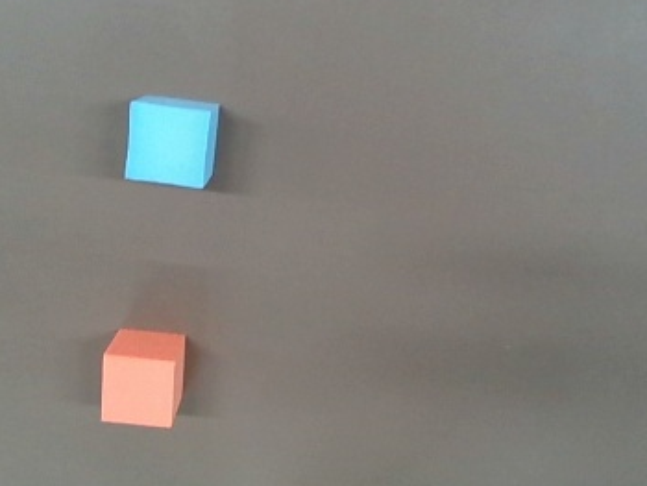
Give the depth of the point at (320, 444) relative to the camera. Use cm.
68.0
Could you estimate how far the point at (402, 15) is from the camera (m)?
0.578
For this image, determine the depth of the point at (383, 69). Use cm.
58.8
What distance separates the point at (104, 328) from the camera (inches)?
25.2
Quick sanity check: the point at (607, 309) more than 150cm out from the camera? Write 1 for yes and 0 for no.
0
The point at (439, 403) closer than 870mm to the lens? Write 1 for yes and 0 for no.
1
